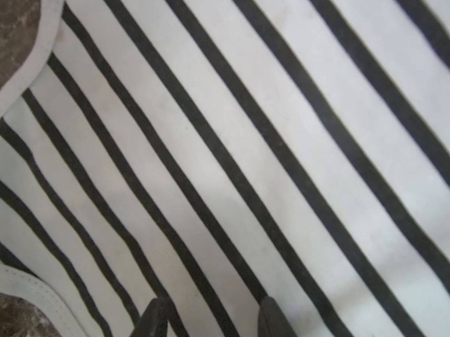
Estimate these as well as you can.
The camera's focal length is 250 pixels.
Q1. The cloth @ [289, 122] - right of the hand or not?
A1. yes

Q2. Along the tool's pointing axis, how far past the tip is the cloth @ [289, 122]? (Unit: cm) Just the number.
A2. 2.4

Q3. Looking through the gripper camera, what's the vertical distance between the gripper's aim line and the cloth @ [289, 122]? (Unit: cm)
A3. up by 6.1

